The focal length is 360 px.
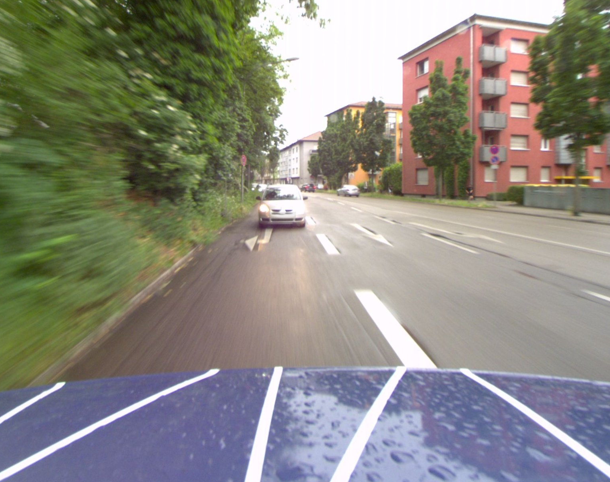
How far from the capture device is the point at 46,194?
4.94 metres

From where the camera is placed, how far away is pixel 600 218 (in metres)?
18.4

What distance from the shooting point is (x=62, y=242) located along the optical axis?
3.65 m

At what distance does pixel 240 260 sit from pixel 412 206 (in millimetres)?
22698

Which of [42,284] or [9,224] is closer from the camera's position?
[9,224]

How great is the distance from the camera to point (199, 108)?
8.21 metres

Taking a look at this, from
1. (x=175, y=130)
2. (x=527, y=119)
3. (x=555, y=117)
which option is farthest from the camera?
(x=527, y=119)

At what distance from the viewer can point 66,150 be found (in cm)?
470

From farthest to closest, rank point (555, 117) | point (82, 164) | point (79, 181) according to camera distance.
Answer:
point (555, 117), point (82, 164), point (79, 181)

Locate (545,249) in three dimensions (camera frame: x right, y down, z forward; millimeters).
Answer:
(6064, 132, 9888)

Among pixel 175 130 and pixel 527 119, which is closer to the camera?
pixel 175 130

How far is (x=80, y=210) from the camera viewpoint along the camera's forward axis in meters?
4.27

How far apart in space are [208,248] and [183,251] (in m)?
1.75

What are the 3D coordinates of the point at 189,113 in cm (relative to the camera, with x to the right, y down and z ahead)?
(-278, -302, 813)

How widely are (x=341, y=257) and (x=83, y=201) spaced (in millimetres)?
5740

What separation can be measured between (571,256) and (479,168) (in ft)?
78.7

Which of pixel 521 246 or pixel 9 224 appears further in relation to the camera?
pixel 521 246

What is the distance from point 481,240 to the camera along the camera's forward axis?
37.4ft

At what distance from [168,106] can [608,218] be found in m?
20.0

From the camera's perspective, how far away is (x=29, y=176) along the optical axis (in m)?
3.01

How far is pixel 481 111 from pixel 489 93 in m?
1.48

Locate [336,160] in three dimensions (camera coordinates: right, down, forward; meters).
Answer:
(4.46, -11.84, 51.99)

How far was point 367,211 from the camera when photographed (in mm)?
22783
